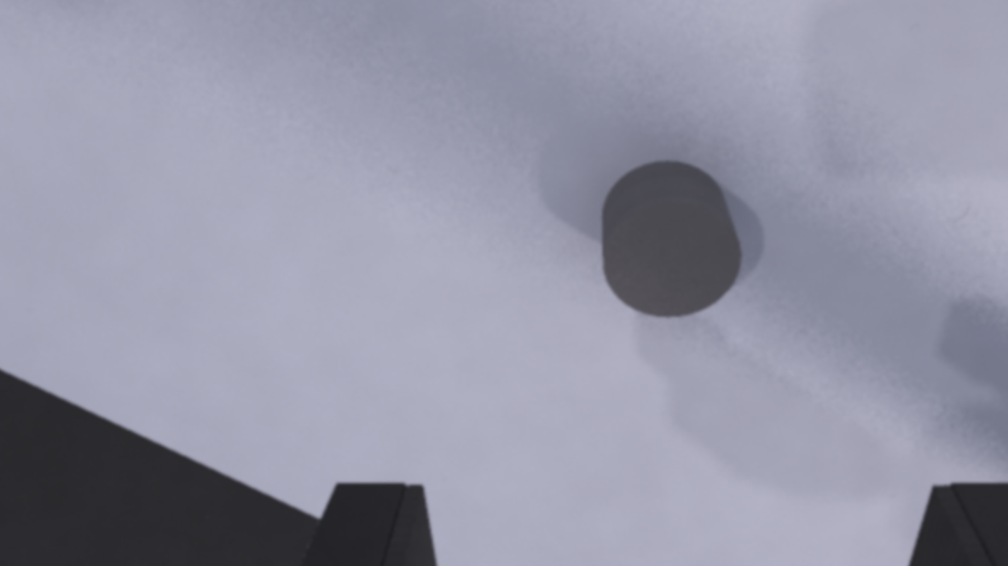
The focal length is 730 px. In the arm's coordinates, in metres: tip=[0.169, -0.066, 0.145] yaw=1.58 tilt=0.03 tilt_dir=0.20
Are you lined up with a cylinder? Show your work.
Cylinder: at (669, 241)
Spot straight below the gripper: (640, 235)
Offset right in the image ≈ 0.007 m
Offset up in the image ≈ -0.002 m
Image right, in the arm's axes = (cos(yaw), sin(yaw)) = (cos(1.58), sin(1.58)) = (-0.009, 1.000)
Image up, in the arm's axes = (-sin(yaw), cos(yaw)) = (-1.000, -0.009)
Move = offset right · image right + offset up · image up = 0.007 · (-0.009, 1.000) + (-0.002) · (-1.000, -0.009) = (0.002, 0.007) m
Goal = tip + move = (0.169, -0.066) + (0.002, 0.007) = (0.171, -0.059) m
Length of the move = √(0.002² + 0.007²) = 0.007 m
Lined up (within 0.02 m)? 0.007 < 0.02, so yes
